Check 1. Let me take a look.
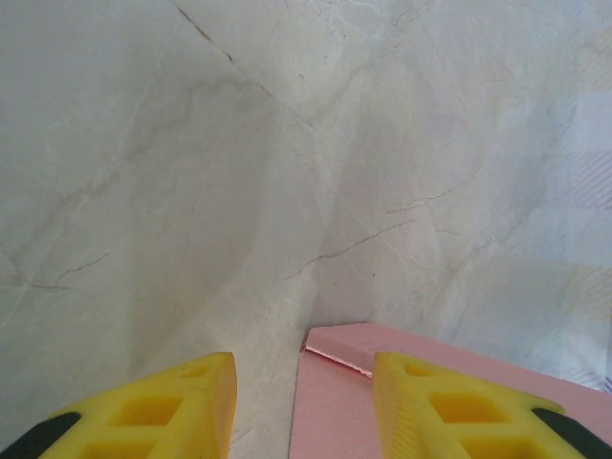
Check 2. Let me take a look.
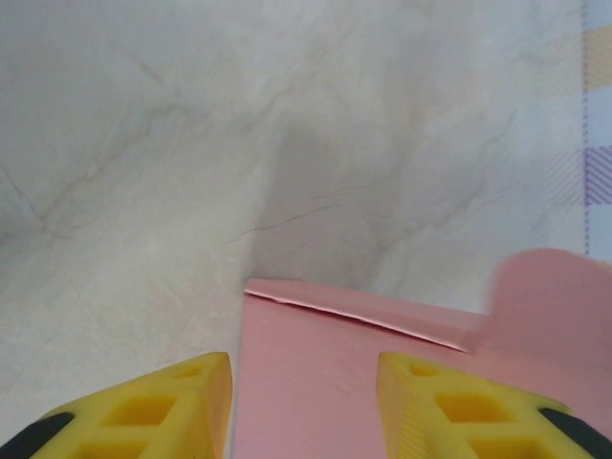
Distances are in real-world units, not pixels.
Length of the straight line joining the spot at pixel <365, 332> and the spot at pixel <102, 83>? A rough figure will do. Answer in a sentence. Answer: A string stretched from the spot at pixel <365, 332> to the spot at pixel <102, 83> would measure 124 mm.
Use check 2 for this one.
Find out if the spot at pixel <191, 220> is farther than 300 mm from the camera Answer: no
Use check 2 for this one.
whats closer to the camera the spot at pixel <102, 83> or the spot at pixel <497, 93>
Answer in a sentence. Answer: Of the spot at pixel <102, 83> and the spot at pixel <497, 93>, the camera is closer to the spot at pixel <102, 83>.
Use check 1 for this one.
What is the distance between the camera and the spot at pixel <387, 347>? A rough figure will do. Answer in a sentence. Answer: Relative to the camera, the spot at pixel <387, 347> sits at a depth of 113 mm.
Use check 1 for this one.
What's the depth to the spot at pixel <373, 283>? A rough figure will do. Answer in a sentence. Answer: The distance from the camera to the spot at pixel <373, 283> comes out to 146 mm.
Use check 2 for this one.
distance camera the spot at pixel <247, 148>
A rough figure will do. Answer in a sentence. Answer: The spot at pixel <247, 148> sits 170 mm from the camera.
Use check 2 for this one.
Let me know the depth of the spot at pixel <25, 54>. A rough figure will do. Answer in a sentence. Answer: In camera coordinates, the spot at pixel <25, 54> has a depth of 117 mm.
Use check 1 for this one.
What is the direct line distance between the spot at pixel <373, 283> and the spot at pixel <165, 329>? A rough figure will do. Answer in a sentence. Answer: The spot at pixel <373, 283> and the spot at pixel <165, 329> sit about 82 mm from each other.
